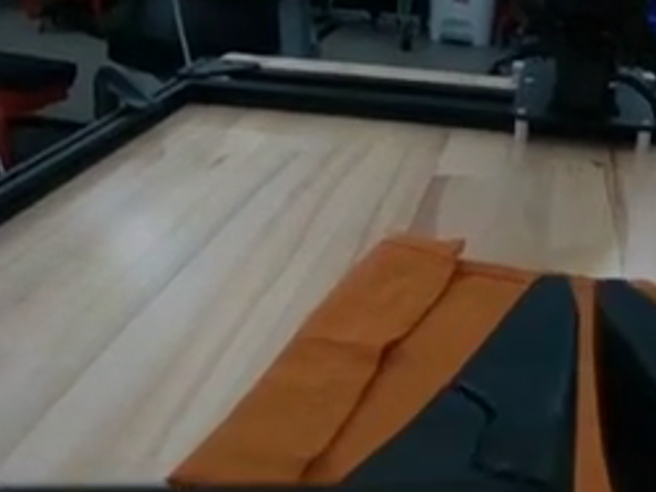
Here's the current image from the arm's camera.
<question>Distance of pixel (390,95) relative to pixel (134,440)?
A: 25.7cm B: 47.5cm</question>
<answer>B</answer>
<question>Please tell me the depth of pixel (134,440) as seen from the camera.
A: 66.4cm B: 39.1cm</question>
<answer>B</answer>
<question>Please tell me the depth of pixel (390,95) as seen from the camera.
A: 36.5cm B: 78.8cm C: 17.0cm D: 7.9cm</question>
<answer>B</answer>
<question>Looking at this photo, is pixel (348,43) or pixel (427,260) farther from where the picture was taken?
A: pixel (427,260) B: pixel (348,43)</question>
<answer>B</answer>
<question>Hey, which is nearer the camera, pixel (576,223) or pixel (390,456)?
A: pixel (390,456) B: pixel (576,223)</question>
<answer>A</answer>
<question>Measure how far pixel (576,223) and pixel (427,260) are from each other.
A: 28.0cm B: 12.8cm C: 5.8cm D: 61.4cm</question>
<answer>B</answer>
